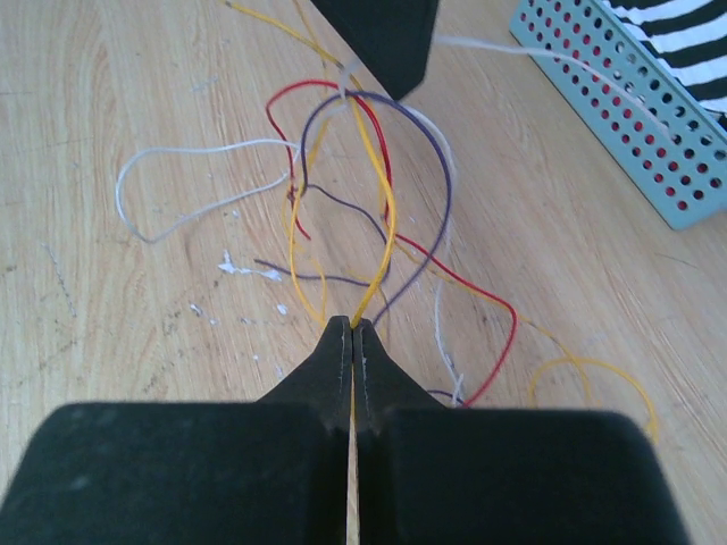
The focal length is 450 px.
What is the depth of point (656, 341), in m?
0.326
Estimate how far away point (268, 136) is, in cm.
33.5
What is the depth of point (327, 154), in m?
0.339
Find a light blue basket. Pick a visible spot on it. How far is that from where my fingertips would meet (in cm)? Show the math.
Where the fingertips would meet: at (348, 329), depth ≈ 14.9 cm
Light blue basket: at (679, 173), depth ≈ 35.7 cm
Forward = object depth − fingertip depth = 35.7 − 14.9 = 20.8 cm
Right of the fingertips ≈ 26.0 cm
Down from the fingertips ≈ -10.0 cm
Total distance = √(forward² + right² + down²) = √(20.8² + 26.0² + (-10.0)²) = 34.8 cm
